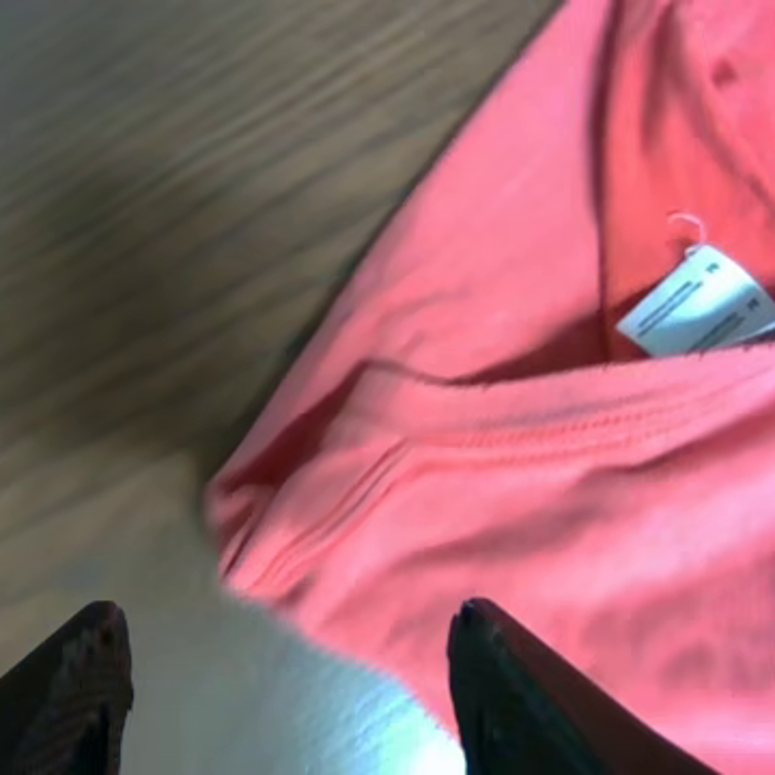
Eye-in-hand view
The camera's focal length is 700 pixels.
Would a gripper starting at the left edge of the image have less or more risk of hitting the coral fabric @ (705, 506) than one at the right edge? Format: JSON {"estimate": "less"}
Someone who gets it wrong says the white neck tag @ (709, 311) is on which side of the gripper in the camera view, right or left? Format: JSON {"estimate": "left"}
Is a left pan the correct fix for the white neck tag @ (709, 311) being off-centre? Format: JSON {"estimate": "no"}
